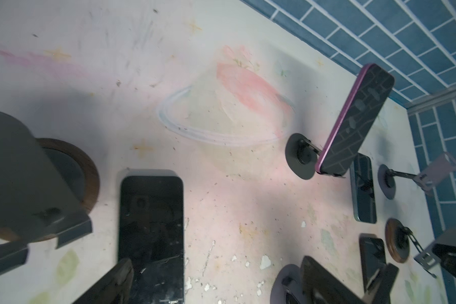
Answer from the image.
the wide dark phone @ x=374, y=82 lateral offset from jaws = right: 21.7 cm
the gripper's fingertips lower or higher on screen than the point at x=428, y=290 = higher
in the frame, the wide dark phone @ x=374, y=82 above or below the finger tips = above
